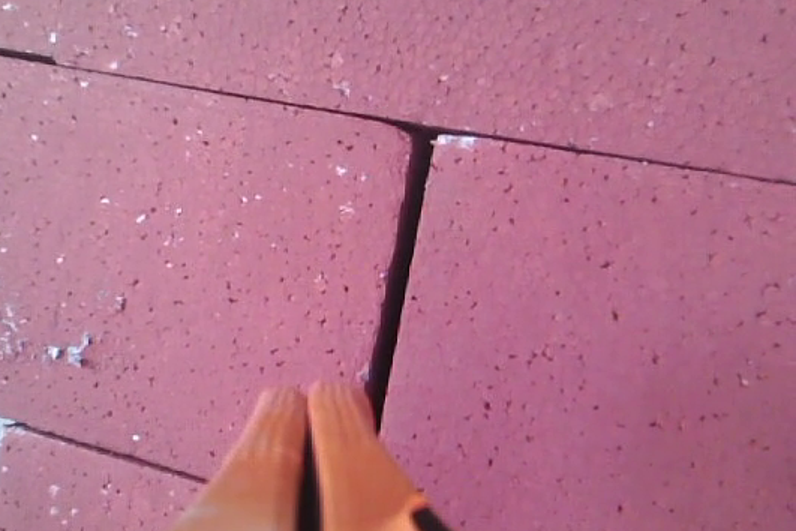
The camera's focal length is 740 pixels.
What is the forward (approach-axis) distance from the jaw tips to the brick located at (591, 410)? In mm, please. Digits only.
74
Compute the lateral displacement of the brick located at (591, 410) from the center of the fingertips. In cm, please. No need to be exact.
8 to the right
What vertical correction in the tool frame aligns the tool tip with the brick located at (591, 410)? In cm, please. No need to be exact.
4 down
